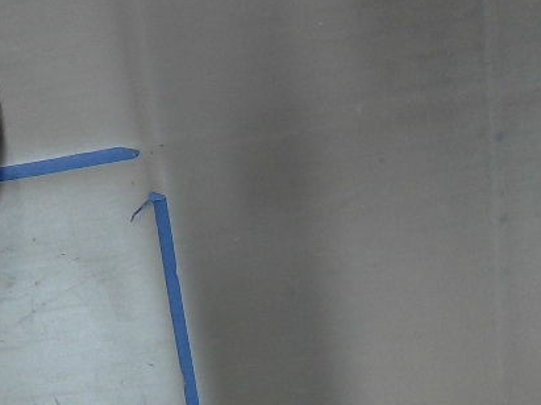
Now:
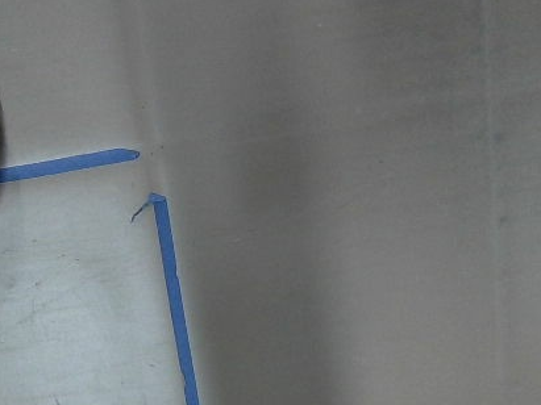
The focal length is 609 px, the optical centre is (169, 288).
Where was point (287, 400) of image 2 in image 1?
[287, 400]
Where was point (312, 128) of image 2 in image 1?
[312, 127]
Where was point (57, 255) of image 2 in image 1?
[56, 254]
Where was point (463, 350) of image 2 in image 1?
[464, 350]
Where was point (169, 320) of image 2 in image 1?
[168, 319]
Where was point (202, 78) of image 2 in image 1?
[201, 76]
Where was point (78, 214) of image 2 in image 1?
[77, 213]
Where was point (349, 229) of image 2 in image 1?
[349, 228]
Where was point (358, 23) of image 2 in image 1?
[359, 21]
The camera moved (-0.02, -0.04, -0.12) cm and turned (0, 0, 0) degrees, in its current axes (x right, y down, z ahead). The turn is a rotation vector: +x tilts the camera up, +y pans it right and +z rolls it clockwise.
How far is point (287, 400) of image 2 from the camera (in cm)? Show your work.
In image 1: (287, 400)
Lens distortion: small
With the camera's turn undone = (287, 400) rotated by (0, 0, 0) degrees = (287, 400)
Disparity in x = 287 - 287 = 0 px, too small to triangulate
Depth ≈ 46.5 cm
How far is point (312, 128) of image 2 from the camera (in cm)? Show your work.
In image 1: (312, 127)
Lens distortion: small
With the camera's turn undone = (312, 127) rotated by (0, 0, 0) degrees = (312, 127)
Disparity in y = 127 - 128 = -1 px, too small to triangulate
Depth ≈ 42.6 cm
